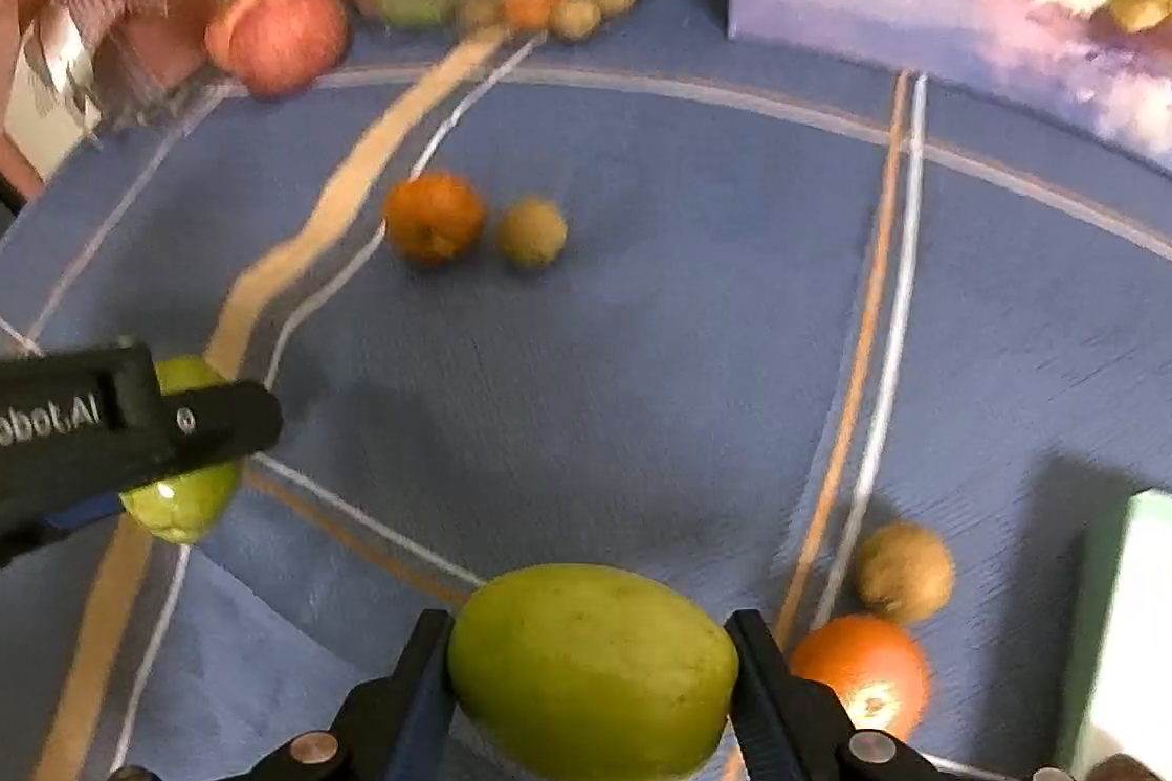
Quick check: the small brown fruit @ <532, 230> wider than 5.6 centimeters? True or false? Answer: False.
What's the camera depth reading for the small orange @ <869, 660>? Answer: 12.8 centimeters.
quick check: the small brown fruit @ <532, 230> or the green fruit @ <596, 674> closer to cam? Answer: The green fruit sits closer.
